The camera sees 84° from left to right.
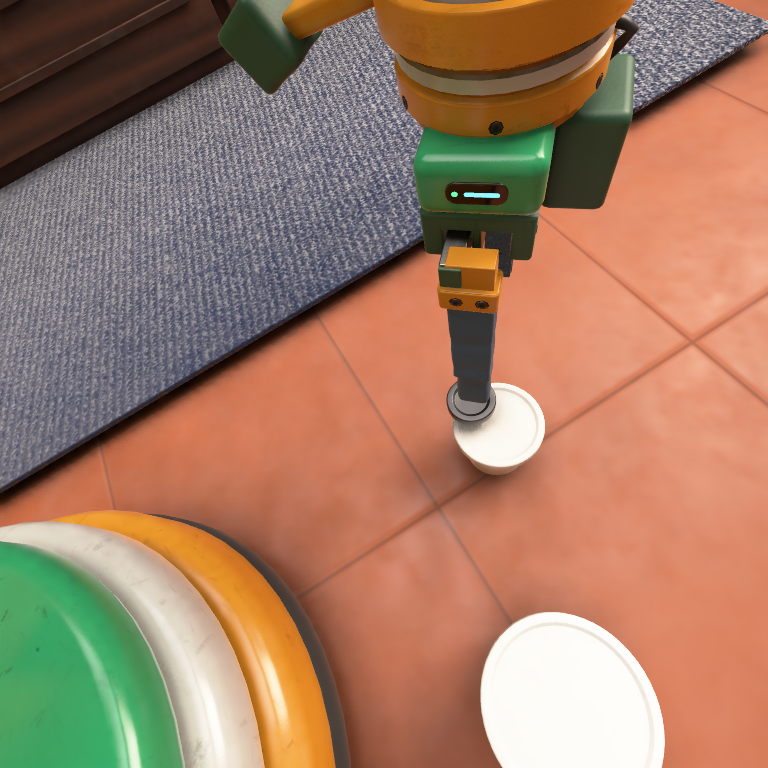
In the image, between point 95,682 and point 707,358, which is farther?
point 707,358

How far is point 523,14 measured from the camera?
94 millimetres

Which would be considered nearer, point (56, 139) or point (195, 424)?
point (195, 424)

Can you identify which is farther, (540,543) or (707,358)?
(707,358)

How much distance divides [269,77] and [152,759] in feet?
0.96

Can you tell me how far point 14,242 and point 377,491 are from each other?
0.72m

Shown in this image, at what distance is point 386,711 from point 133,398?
0.41 m

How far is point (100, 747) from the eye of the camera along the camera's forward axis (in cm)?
19.3

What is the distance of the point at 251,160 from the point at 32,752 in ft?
2.23

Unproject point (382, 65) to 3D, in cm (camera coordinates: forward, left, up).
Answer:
(68.7, 0.2, 51.2)

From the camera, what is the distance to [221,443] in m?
0.48

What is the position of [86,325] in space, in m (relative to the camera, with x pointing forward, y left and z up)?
(0.565, 0.393, 0.077)

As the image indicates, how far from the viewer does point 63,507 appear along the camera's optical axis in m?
0.48

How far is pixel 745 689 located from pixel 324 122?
79.0 centimetres

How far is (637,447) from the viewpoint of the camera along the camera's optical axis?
0.39 m

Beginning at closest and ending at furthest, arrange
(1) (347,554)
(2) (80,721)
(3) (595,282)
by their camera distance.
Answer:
1. (2) (80,721)
2. (1) (347,554)
3. (3) (595,282)

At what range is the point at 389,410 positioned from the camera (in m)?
0.46

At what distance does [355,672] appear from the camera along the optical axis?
0.36 metres

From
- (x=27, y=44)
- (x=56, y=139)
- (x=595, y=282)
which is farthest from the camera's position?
(x=56, y=139)

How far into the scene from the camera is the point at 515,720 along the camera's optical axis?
23.9cm

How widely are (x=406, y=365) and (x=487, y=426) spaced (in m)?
0.14

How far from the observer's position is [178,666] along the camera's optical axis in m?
0.24

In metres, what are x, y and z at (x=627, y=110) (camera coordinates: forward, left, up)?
(0.124, -0.071, 0.080)
